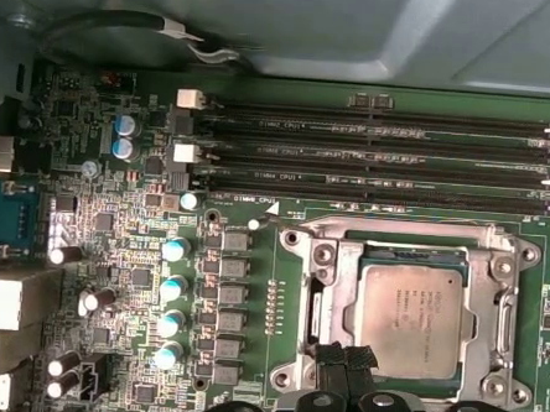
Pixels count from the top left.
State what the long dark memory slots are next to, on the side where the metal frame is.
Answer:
The long dark memory slots are next to the CPU socket.
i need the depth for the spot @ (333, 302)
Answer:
18.7 cm
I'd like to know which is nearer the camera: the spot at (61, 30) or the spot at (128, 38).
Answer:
The spot at (61, 30)
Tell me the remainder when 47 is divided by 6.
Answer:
The remainder when 47 is divided by 6 is 5.
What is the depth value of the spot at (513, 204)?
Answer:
18.6 cm
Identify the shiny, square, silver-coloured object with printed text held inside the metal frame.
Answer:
It is a computer processor (CPU).
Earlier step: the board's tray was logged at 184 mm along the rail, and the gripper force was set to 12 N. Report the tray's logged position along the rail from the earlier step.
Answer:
184 mm
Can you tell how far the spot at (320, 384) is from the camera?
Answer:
13.5 cm
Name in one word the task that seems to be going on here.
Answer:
Assembly
